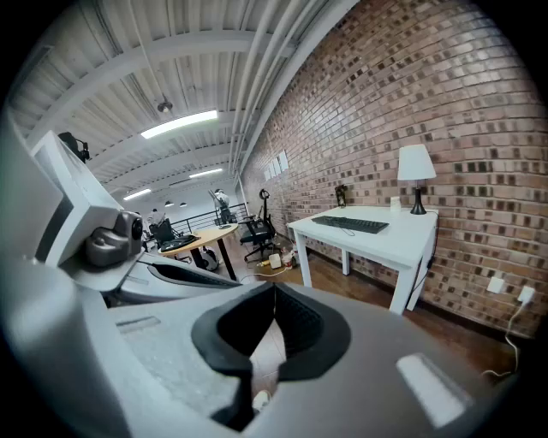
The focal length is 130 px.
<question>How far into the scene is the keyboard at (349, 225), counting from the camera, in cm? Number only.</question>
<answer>58</answer>
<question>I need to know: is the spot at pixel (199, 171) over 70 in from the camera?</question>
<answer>yes</answer>
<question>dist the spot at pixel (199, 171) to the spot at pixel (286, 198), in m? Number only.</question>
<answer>4.08</answer>
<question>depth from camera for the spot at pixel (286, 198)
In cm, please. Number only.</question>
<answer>226</answer>
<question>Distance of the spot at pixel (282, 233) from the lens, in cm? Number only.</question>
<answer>287</answer>
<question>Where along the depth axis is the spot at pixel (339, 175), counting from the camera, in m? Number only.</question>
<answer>1.11</answer>
